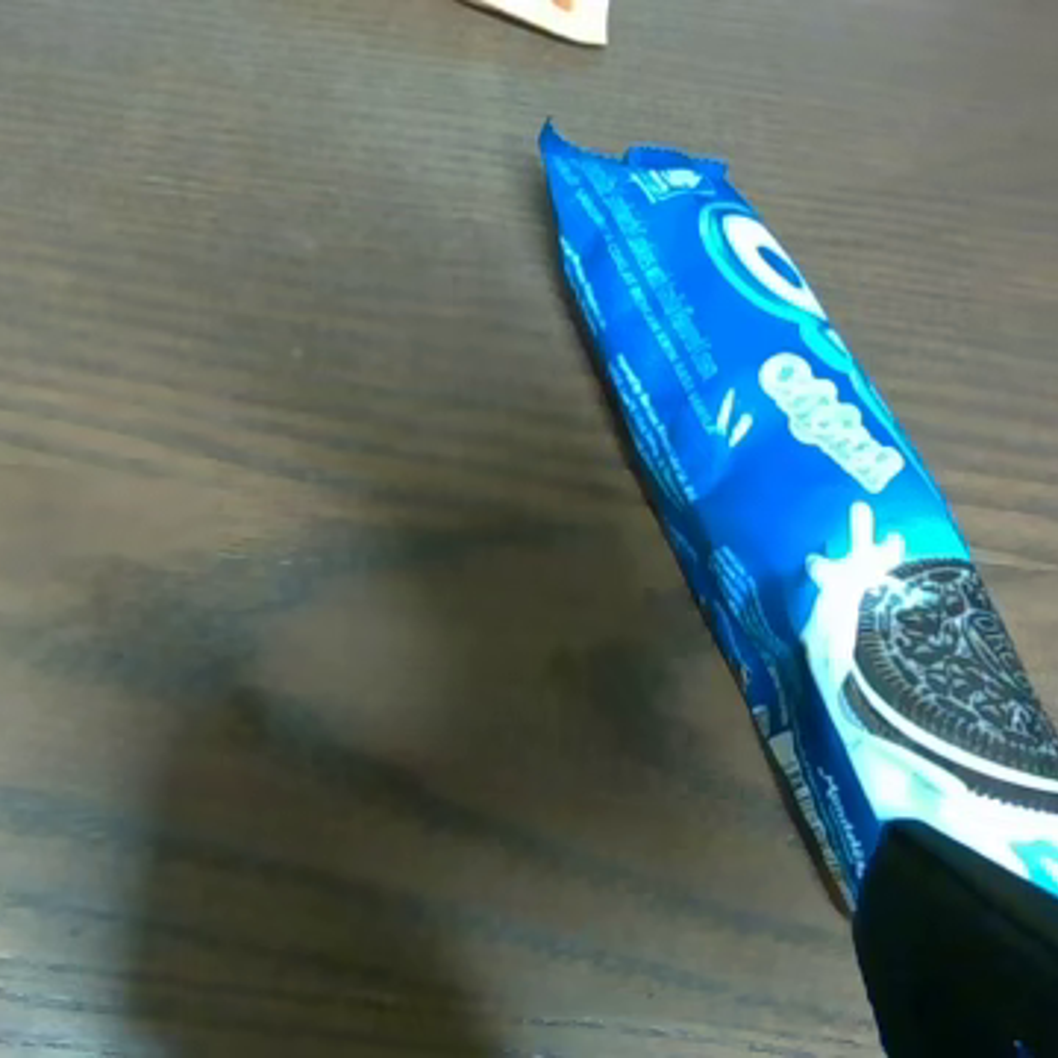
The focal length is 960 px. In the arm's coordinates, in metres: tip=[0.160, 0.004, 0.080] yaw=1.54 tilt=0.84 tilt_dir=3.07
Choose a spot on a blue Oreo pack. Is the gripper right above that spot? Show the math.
Blue Oreo pack: pixel (827, 562)
Where the gripper would land: (384, 890)
Error right in the picture ≈ 0.075 m
Error up in the picture ≈ 0.054 m
Picture right, in the arm's axes = (cos(yaw), sin(yaw)) = (cos(1.54), sin(1.54)) = (0.031, 1.000)
Picture up, in the arm's axes = (-sin(yaw), cos(yaw)) = (-1.000, 0.031)
Move = error right × picture right + error up × picture up = 0.075 × (0.031, 1.000) + 0.054 × (-1.000, 0.031) = (-0.052, 0.077) m
Target = tip + move = (0.160, 0.004) + (-0.052, 0.077) = (0.108, 0.081) m
Distance to move = √((-0.052)² + 0.077²) = 0.093 m
Lined up (within 0.02 m)? 0.093 ≥ 0.02, so no
